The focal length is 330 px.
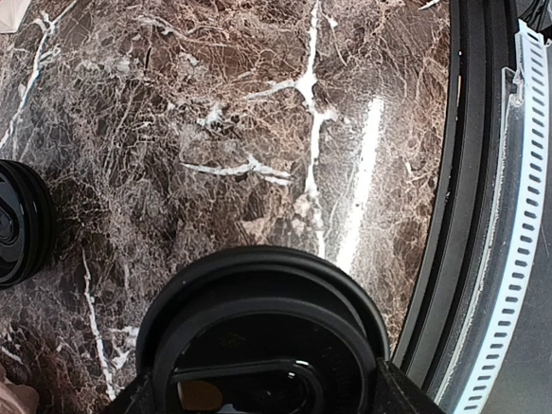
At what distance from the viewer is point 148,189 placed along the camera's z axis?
0.678 ft

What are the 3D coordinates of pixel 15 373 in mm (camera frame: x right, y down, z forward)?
(-232, 149, 197)

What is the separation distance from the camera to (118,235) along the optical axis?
20.5cm

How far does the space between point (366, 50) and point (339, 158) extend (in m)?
0.087

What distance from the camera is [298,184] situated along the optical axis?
0.215m

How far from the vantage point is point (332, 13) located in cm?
21.5

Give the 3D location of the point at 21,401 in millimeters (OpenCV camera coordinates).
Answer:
(-191, 147, 161)

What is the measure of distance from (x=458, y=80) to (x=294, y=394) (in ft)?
0.837

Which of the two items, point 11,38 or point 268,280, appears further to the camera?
point 11,38

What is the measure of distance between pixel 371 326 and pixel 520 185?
0.231 m

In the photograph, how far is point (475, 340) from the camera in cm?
22.6

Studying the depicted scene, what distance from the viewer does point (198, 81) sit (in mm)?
208

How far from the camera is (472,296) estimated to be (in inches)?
8.89

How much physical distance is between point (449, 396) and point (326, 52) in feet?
0.988

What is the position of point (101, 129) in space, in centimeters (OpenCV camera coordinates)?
(-12.3, -5.6, 20.3)

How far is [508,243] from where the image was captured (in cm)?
22.7

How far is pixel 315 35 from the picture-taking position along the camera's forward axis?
0.703 feet

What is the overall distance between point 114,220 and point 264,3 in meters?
0.192

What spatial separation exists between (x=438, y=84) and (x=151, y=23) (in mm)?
226

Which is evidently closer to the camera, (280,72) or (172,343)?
(172,343)

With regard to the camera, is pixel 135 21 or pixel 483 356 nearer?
pixel 135 21
